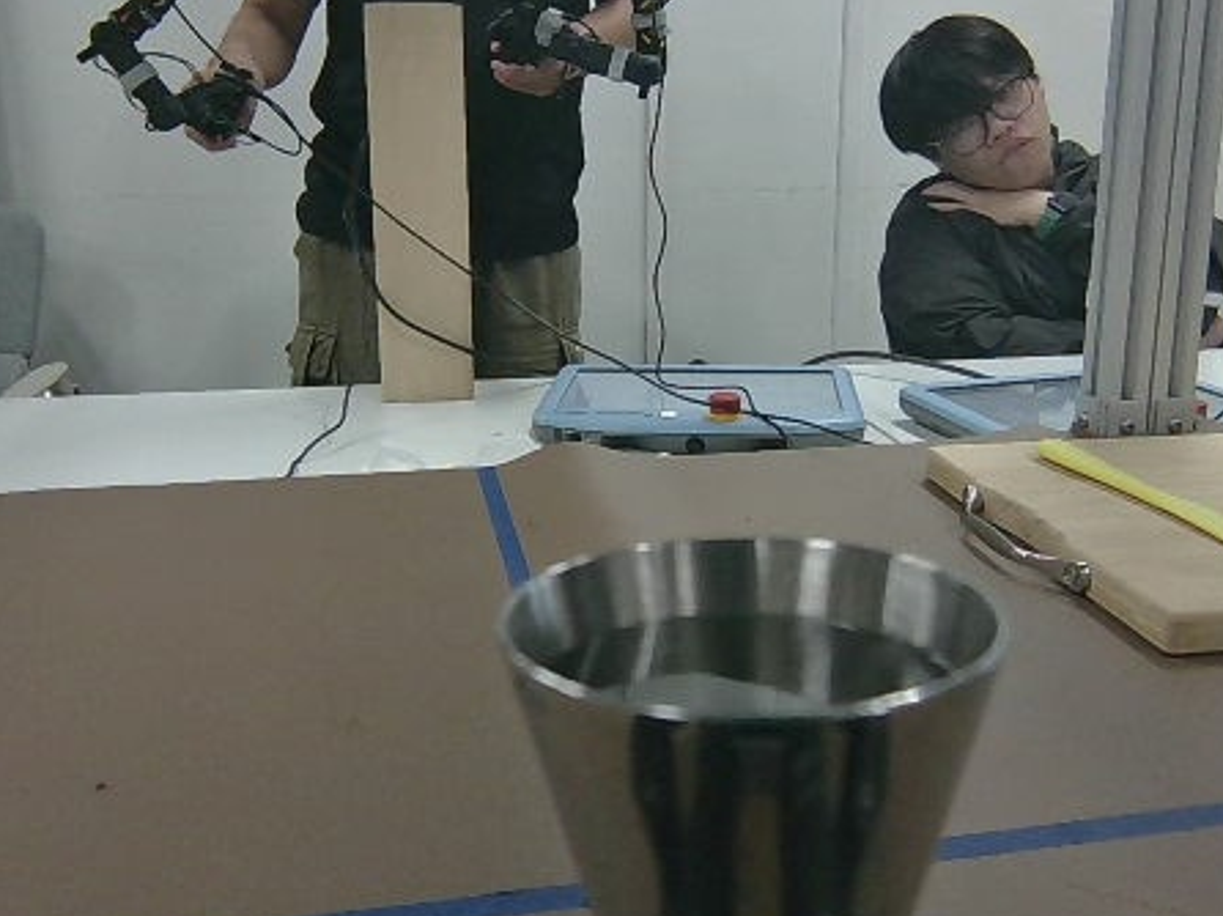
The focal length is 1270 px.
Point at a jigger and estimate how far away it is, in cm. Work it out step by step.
Location: (708, 782)
Edges: (552, 789), (952, 789)
Size in the image = 952 − 552 = 400 px
Real size ≈ 6.6 cm
Distance from the camera = focal length × real size / size in the image = 1270 × 6.6 / 400 = 21.0 cm
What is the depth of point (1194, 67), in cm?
72.6
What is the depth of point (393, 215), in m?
1.268
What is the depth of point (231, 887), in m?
0.340
